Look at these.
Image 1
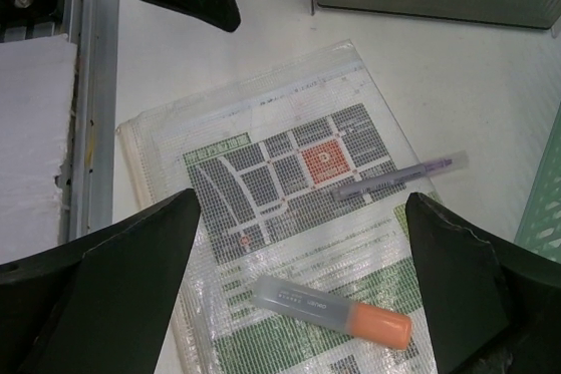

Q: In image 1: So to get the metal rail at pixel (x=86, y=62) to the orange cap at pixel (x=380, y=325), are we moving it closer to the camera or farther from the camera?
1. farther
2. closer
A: 2
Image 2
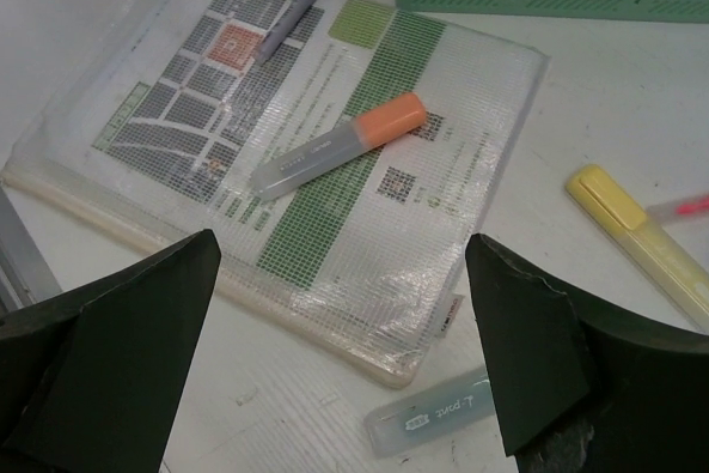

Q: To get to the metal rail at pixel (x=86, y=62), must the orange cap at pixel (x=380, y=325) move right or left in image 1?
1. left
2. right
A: 1
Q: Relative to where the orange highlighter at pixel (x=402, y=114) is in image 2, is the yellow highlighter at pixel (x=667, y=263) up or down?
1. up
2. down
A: 2
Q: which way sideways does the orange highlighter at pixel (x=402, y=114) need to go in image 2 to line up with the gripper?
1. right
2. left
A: 2
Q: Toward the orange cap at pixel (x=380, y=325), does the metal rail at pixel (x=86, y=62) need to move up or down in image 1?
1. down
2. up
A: 1
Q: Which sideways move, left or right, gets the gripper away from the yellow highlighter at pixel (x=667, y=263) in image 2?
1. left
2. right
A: 1
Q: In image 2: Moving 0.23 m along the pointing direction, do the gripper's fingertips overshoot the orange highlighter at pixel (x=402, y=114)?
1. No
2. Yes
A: 2
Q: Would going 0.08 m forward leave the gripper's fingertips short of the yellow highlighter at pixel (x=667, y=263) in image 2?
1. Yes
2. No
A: 2
